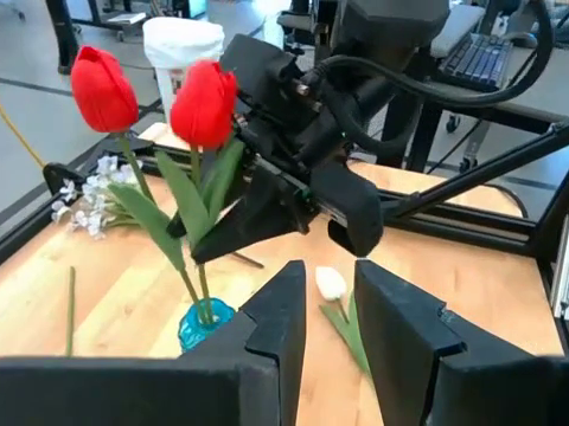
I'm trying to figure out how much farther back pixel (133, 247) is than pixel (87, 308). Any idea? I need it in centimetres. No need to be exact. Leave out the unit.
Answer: 8
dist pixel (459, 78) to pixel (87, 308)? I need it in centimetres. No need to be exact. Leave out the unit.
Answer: 98
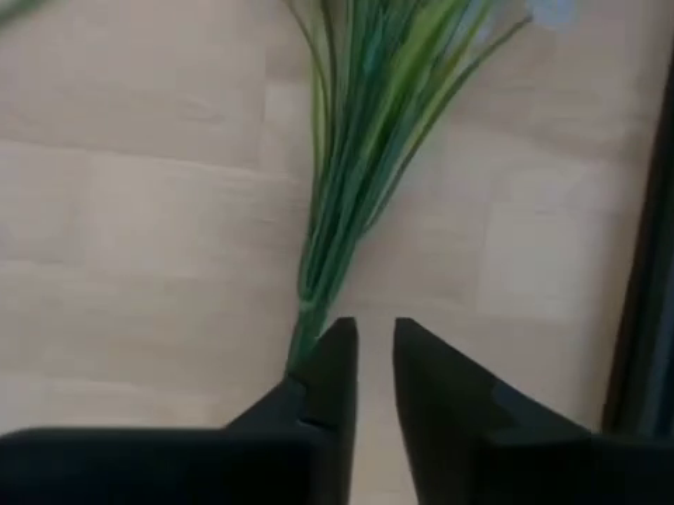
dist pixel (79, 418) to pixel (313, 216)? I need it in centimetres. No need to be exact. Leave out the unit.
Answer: 13
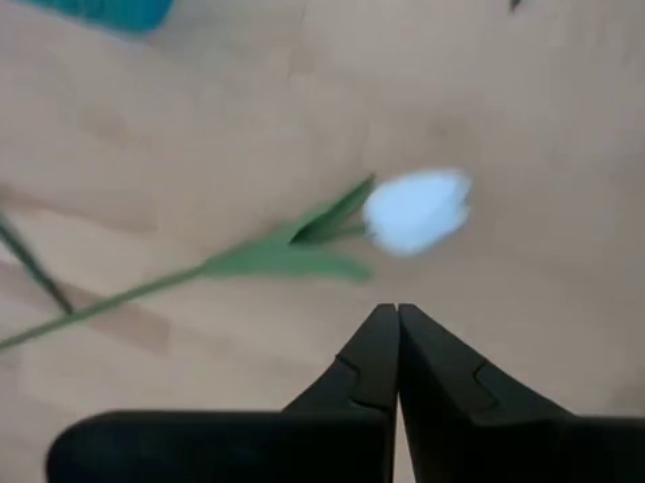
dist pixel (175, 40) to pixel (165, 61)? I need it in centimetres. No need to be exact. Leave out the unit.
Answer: 1
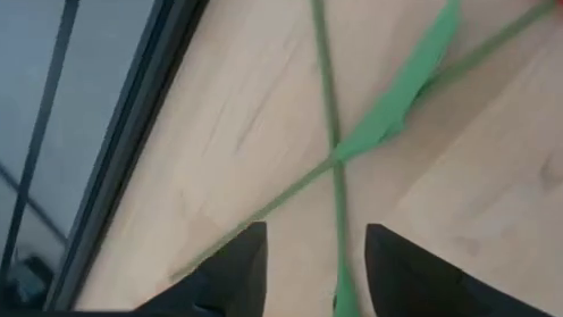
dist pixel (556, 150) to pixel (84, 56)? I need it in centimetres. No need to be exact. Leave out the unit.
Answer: 172
